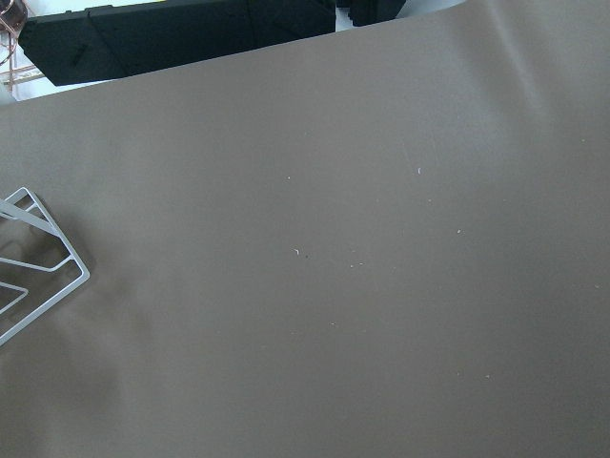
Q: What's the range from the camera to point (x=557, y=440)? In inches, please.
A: 16.6 inches.
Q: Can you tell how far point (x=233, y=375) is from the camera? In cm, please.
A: Close to 44.7 centimeters.
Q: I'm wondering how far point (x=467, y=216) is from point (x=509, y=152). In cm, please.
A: My estimate is 9.3 centimeters.
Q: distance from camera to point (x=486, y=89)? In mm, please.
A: About 526 millimeters from the camera.
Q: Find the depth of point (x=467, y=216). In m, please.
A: 0.484 meters, roughly.
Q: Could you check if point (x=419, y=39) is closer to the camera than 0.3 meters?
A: no
